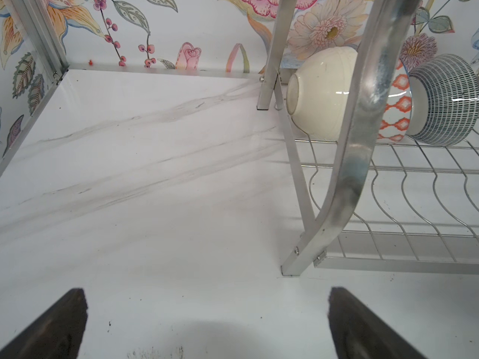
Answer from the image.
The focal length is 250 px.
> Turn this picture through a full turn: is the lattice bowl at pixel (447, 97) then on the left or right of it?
right
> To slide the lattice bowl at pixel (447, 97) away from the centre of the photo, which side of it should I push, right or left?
left
